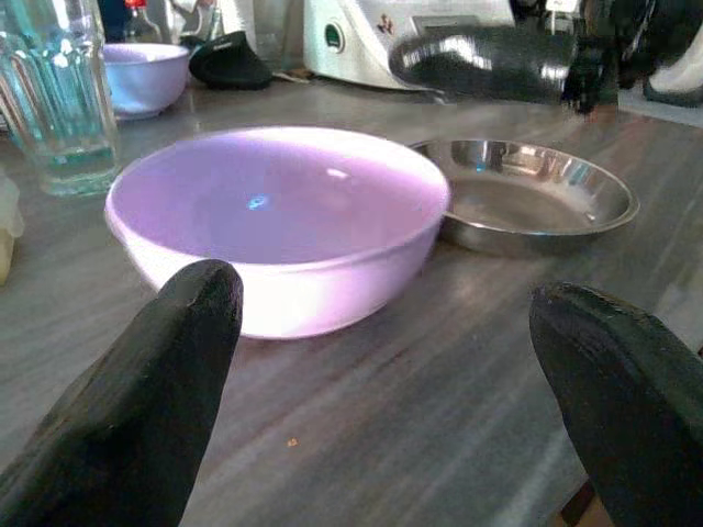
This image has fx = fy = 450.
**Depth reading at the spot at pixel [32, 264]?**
Approx. 23.9 cm

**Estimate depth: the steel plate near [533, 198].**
Approx. 31.8 cm

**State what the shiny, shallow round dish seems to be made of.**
Metal, likely stainless steel

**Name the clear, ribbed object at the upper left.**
A drinking glass

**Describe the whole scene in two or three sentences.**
Two dark gripper fingers reach over a grey, streaked tabletop toward a large light purple bowl and a shiny metal dish. Behind them are a clear ribbed glass, a smaller purple bowl and a pale appliance. Another dark piece of equipment extends in from the upper right.

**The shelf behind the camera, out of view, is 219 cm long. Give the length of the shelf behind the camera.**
219 cm

